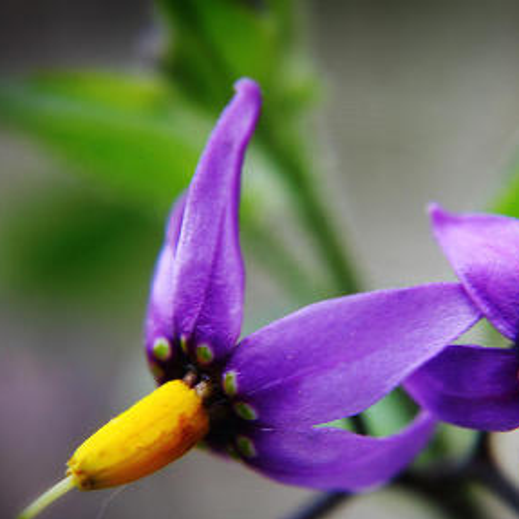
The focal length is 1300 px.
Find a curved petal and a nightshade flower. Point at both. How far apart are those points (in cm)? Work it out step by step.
Curved petal: pixel (216, 232), depth ≈ 4.3 cm
Nightshade flower: pixel (266, 362), depth ≈ 4.3 cm
Gap across the image ≈ 0.5 cm
Depth gap = 4.3 − 4.3 = 0.0 cm
Distance = √(gap across the image² + depth gap²) = √(0.5² + 0.0²) = 0.5 cm
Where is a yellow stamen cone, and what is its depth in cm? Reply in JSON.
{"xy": [132, 443], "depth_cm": 4.4}
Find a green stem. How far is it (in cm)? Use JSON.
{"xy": [311, 207], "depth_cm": 6.4}
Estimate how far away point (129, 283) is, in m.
0.091
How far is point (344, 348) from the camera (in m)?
0.042
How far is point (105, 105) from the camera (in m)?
0.067
